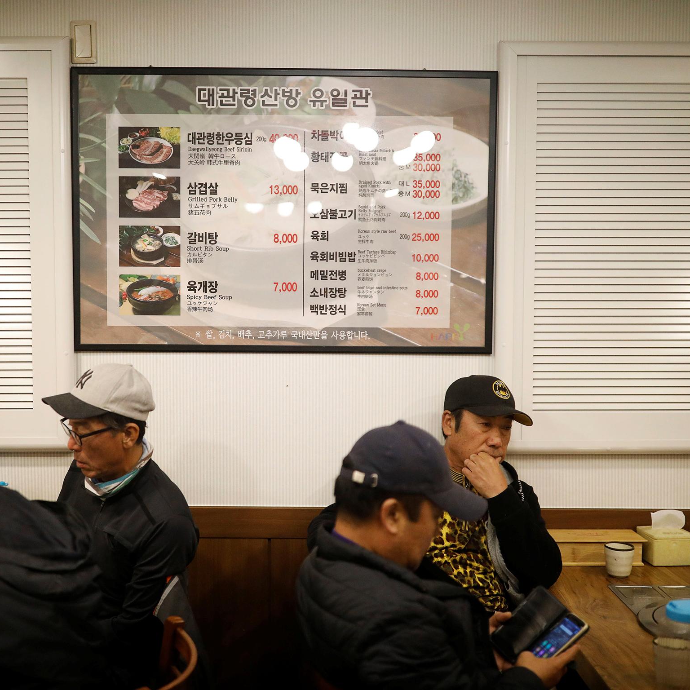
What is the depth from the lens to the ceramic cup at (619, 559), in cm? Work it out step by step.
Opposite edges: (619, 542), (619, 577)
Real span parallel to the image plane ≈ 13.0 cm
Apparent span = 577 − 542 = 35 px
Focal length ≈ 630 px
Distance from the camera = focal length × real span / apparent span = 630 × 13.0 / 35 = 234.0 cm
